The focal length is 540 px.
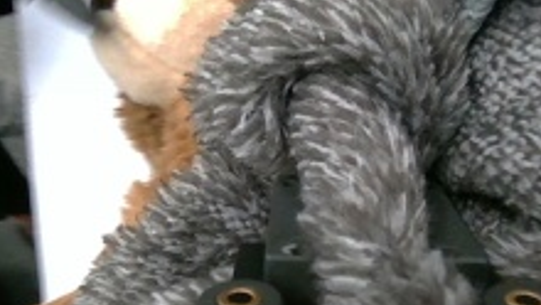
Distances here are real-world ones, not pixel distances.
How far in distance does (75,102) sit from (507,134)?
0.850 feet

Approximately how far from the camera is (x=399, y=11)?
90mm

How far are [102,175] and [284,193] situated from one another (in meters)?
0.195

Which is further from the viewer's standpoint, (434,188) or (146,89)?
(146,89)

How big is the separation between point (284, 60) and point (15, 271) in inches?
12.23

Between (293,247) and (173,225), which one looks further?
(173,225)

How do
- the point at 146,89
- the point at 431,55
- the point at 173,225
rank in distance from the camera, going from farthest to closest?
the point at 146,89 → the point at 173,225 → the point at 431,55

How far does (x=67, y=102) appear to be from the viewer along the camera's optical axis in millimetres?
307

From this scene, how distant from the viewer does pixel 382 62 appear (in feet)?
0.288

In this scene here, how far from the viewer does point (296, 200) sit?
0.092m

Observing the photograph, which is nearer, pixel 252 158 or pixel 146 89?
pixel 252 158

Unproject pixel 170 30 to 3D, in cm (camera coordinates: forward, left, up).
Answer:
(15.9, 2.9, 3.5)

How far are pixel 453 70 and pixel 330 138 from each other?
0.092 feet

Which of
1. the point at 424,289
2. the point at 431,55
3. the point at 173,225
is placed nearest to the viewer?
the point at 424,289

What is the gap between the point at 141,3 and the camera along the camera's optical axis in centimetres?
15.8

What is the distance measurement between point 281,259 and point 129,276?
46 mm

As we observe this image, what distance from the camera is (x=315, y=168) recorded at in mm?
83

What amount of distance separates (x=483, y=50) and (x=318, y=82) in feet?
0.134

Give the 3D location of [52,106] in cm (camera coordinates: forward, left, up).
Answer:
(30.9, 12.2, 2.5)

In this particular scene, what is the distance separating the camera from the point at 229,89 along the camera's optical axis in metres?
0.097

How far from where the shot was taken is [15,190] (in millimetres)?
517

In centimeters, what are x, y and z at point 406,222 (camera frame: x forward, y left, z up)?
(7.6, -2.0, -1.0)

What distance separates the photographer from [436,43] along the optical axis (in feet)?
0.305
